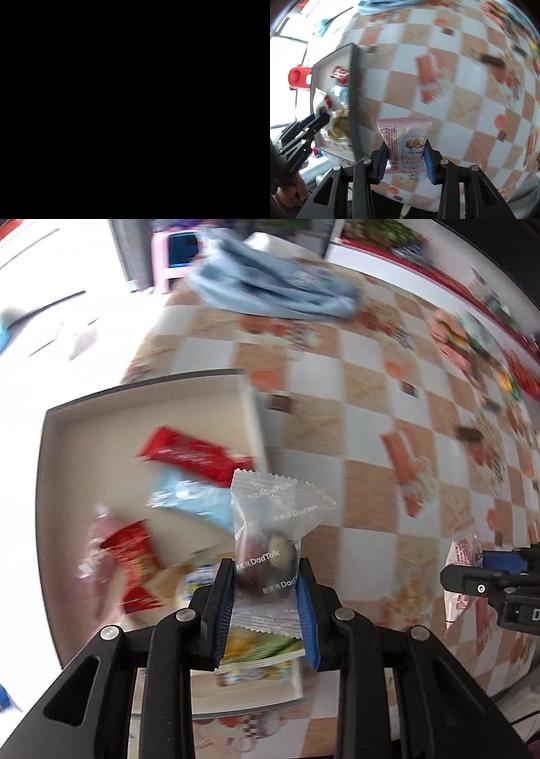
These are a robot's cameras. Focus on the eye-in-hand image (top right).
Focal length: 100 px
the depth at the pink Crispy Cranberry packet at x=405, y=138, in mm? About 101 mm.
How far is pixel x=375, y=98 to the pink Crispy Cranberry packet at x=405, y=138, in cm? It's about 17.6 cm.
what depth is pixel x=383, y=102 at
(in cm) 24.3 cm from the camera.
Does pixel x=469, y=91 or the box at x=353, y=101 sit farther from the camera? Farther: the box at x=353, y=101
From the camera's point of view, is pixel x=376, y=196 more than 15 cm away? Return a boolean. True
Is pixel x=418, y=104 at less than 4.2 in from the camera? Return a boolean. False
